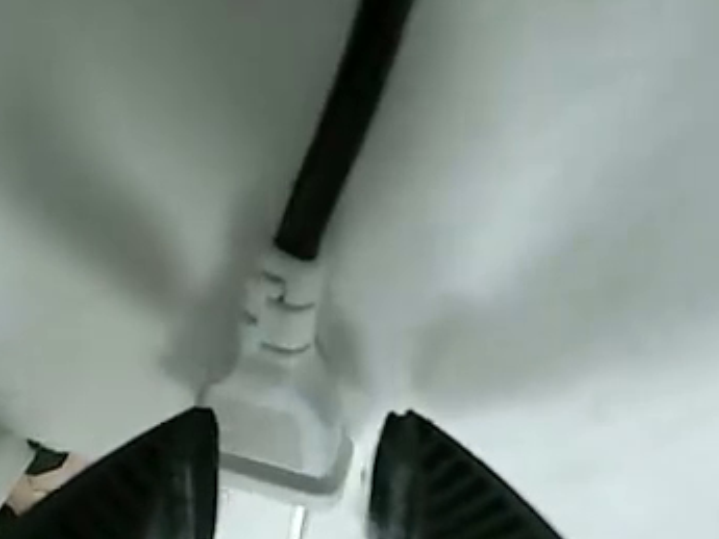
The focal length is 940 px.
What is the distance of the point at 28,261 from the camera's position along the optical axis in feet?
0.420

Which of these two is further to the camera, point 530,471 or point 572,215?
point 530,471

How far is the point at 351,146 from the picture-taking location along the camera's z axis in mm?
104

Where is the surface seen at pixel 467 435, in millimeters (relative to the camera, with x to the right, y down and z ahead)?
(15, 22, 127)

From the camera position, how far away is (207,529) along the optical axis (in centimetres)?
12.4

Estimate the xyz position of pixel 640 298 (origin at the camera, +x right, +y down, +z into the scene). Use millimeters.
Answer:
(31, 3, 107)

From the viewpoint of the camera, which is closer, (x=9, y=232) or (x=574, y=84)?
(x=574, y=84)

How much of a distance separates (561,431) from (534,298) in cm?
2.2

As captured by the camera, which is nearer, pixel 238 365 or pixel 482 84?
pixel 482 84

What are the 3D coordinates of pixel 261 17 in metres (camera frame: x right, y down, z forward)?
(-0.010, -0.026, 0.098)

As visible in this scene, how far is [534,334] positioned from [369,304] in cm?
2.0

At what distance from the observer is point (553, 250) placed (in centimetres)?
10.6

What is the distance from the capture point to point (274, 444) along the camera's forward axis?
0.419 ft

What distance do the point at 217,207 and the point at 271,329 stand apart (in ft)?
0.056

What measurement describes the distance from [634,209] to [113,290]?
0.068 m

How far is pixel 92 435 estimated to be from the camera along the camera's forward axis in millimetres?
148

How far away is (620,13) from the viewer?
0.090m

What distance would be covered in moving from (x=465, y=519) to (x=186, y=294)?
0.047m

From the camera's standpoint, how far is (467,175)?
0.103 meters

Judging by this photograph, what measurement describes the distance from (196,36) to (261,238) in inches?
1.02

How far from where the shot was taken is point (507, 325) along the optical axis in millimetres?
114
